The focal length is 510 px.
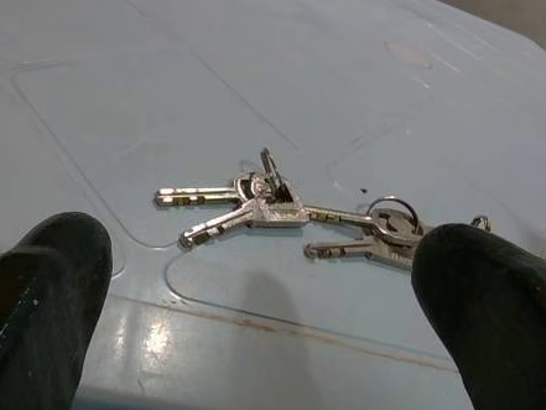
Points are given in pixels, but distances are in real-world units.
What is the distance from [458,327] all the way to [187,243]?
9.0 cm

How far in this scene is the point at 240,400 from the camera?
0.411 feet

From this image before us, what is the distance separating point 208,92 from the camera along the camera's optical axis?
248mm

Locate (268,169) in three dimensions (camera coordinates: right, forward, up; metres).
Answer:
(-0.002, 0.205, 0.015)

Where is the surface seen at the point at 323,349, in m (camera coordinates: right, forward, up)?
(0.015, 0.150, -0.043)

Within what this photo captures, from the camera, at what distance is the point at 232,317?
144 mm

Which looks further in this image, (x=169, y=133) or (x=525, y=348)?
(x=169, y=133)

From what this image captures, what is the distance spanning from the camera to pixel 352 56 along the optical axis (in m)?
0.406

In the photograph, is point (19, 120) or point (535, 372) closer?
point (535, 372)

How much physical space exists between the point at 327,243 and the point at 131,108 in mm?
98

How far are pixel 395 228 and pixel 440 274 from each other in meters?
0.112

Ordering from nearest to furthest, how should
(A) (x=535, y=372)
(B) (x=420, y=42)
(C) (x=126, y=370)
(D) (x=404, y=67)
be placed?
1. (A) (x=535, y=372)
2. (C) (x=126, y=370)
3. (D) (x=404, y=67)
4. (B) (x=420, y=42)

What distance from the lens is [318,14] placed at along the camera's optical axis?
0.470 meters

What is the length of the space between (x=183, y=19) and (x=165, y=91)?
11.1 cm

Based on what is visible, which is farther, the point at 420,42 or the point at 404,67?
the point at 420,42

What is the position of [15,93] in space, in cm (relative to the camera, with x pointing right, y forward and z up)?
(-9.7, 18.1, 4.2)

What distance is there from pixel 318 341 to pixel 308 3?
16.30 inches

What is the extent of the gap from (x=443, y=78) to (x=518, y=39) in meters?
0.438

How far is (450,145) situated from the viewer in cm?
33.4

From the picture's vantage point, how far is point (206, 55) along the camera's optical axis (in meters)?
0.287

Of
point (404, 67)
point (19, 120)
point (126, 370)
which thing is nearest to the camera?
point (126, 370)

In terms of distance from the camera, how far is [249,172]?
19.8 centimetres

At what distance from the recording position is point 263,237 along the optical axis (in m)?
0.177
